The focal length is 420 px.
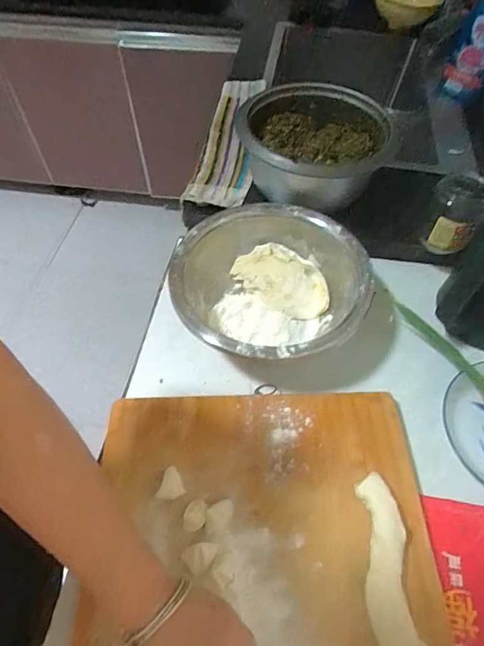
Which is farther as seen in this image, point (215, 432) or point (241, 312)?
point (241, 312)

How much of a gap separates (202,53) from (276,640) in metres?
1.416

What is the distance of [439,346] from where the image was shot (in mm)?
599

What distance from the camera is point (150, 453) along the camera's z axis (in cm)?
51.3

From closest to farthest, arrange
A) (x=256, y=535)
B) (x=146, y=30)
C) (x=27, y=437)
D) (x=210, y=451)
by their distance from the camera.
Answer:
1. (x=27, y=437)
2. (x=256, y=535)
3. (x=210, y=451)
4. (x=146, y=30)

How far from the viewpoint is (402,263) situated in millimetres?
725

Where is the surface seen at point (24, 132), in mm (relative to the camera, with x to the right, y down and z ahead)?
(-897, -788, 1750)

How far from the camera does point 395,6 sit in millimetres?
1059

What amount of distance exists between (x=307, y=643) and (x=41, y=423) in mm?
332

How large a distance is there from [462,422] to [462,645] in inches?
9.66

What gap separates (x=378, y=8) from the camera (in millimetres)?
1052

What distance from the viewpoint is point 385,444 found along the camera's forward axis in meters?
0.513

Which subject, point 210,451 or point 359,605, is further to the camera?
point 210,451

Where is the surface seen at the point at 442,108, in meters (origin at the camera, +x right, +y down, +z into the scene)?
(0.472, -0.503, 0.996)

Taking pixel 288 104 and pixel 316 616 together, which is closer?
pixel 316 616

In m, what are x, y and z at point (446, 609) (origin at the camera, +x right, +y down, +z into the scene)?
(0.214, 0.299, 0.443)

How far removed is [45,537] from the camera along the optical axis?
1.073 ft

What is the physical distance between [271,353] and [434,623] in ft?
1.027

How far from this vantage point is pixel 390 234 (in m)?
0.684

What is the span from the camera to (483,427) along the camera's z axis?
55.4cm

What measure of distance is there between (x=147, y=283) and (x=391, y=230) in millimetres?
1177

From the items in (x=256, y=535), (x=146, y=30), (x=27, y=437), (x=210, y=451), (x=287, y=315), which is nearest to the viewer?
(x=27, y=437)

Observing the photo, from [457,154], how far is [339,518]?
0.709 metres
